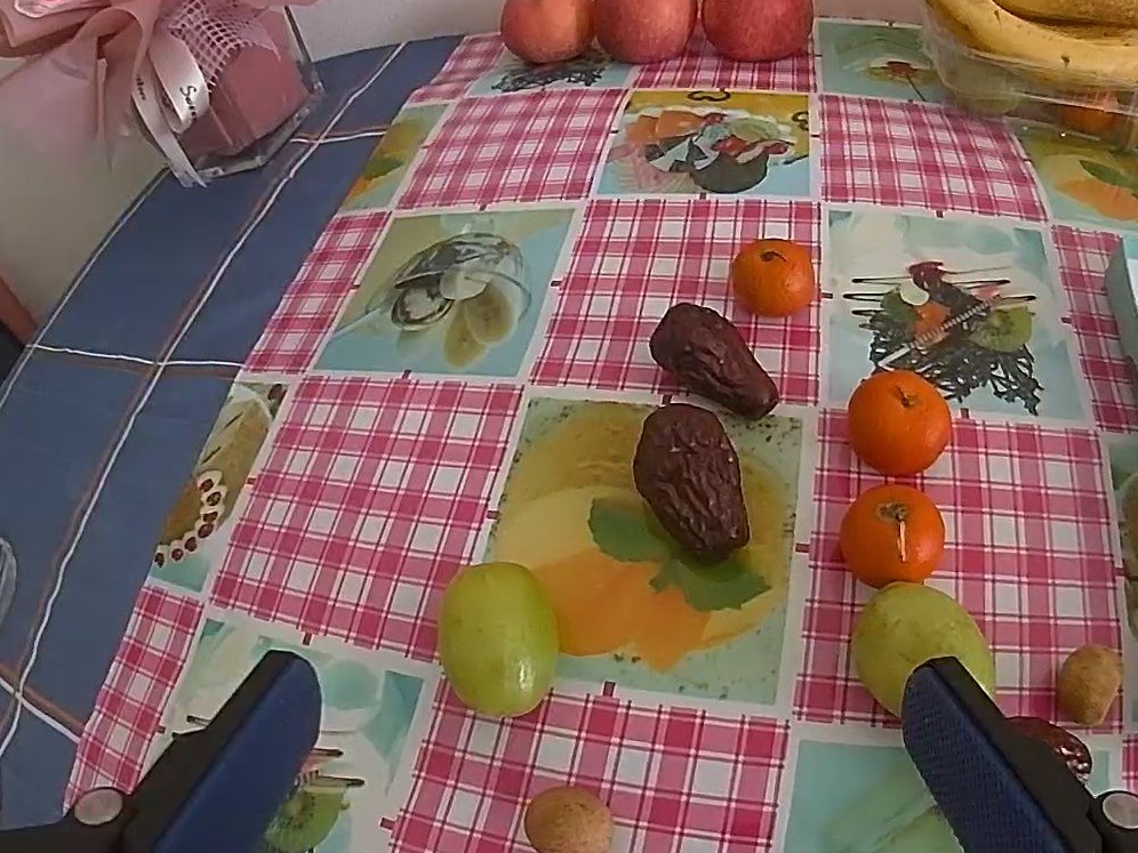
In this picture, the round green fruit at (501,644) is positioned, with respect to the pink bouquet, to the right.
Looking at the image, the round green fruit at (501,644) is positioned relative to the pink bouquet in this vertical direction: down.
